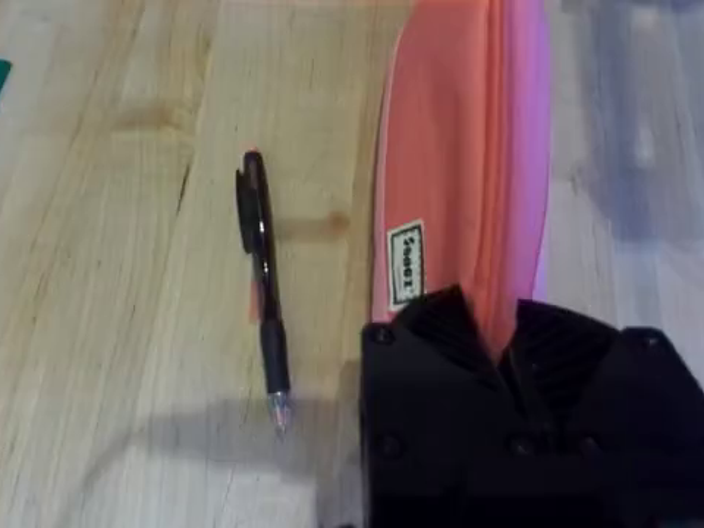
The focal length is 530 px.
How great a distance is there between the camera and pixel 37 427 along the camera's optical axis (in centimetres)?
24.1

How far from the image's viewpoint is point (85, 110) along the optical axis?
302 mm

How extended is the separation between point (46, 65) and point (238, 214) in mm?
153

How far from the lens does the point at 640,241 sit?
0.927 ft

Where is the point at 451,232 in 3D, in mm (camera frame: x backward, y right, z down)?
(-191, 35, -11)

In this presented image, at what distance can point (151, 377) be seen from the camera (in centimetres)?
25.1

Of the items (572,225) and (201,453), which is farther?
(572,225)

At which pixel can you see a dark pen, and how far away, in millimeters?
(260, 282), 264 millimeters

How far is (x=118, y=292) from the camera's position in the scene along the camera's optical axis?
0.869 feet

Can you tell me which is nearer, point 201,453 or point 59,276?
point 201,453

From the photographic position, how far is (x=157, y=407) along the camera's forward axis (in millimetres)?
246

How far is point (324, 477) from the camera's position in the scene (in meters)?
0.237

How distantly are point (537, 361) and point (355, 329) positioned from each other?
0.115 m

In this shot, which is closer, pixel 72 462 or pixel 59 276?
pixel 72 462

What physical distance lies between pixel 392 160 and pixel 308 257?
0.075m

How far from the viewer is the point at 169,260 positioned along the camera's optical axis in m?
0.271

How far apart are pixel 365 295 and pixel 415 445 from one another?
14.4cm

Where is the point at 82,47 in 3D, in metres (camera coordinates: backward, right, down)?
(-0.318, -0.159, -0.128)
